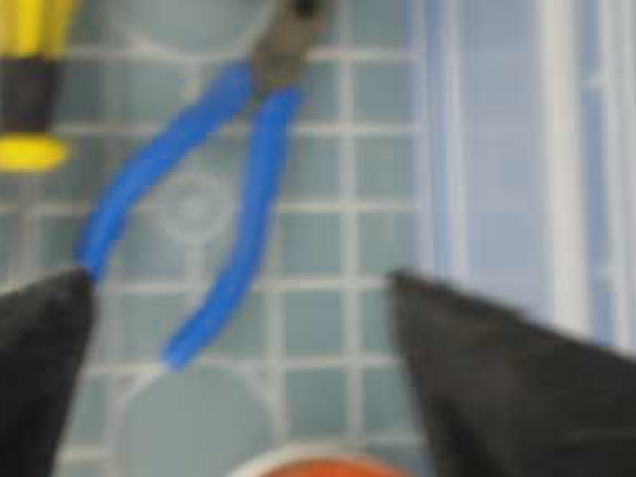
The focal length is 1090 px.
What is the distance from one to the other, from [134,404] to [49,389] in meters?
0.207

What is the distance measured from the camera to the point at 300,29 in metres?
0.340

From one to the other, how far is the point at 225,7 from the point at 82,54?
0.049 m

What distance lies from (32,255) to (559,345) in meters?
0.251

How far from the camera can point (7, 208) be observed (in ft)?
1.109

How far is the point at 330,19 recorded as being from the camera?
0.361 m

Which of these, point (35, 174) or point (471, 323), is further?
point (35, 174)

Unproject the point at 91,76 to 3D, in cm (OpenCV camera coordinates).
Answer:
(-7.3, -5.2, 34.8)

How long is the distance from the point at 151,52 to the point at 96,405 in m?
0.115

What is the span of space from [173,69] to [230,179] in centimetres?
4.1

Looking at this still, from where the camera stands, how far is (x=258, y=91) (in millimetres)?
339

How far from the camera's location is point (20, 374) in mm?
121

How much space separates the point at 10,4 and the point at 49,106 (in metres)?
0.032

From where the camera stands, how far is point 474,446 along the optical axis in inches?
5.05

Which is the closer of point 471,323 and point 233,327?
point 471,323

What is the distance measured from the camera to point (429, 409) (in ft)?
0.451

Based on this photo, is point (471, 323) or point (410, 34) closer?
point (471, 323)

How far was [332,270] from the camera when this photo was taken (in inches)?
13.87

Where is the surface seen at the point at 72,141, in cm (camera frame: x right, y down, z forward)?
(-7.8, -3.1, 34.5)

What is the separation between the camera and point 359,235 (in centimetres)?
35.5

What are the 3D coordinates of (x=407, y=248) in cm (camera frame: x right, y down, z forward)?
(2.9, 0.3, 35.7)
